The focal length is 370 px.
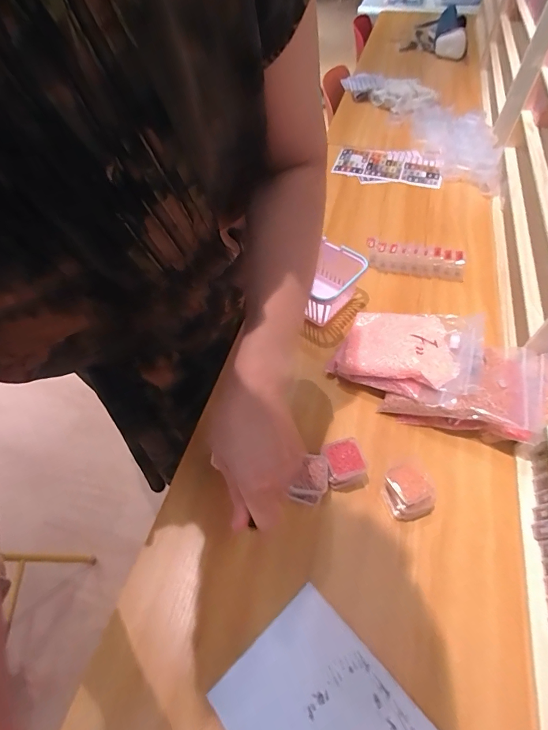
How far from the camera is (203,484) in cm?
48.5

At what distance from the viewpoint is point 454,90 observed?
47.91 inches

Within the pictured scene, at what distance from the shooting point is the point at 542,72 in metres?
0.692

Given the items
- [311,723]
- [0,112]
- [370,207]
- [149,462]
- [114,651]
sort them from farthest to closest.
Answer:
[370,207] → [149,462] → [114,651] → [311,723] → [0,112]

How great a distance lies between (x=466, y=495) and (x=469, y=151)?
0.809 m

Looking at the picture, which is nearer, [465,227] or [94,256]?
[94,256]

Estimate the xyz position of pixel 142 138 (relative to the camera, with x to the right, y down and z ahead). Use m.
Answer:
(-0.072, -0.124, 0.200)

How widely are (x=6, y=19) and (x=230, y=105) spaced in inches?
4.93

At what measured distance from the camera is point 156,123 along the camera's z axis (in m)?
0.197

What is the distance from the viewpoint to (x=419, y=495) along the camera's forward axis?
0.424m

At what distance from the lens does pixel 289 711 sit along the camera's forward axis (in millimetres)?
354

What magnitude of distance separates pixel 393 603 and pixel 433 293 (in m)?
0.497

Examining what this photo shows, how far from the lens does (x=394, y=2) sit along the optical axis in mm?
1848

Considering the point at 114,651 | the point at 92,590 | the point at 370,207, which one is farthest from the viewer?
the point at 92,590

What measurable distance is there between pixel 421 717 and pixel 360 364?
38.1 centimetres

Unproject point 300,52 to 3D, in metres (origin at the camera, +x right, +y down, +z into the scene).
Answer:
(0.020, -0.231, 0.271)

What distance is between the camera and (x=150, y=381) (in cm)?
50.1

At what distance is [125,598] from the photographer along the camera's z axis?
409 millimetres

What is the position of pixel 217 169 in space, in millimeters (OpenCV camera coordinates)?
(-40, -139, 260)

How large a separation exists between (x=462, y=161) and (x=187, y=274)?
2.881 feet

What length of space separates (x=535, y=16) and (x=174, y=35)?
3.577 feet

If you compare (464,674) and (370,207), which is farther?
(370,207)

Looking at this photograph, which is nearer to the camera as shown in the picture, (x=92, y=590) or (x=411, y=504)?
(x=411, y=504)
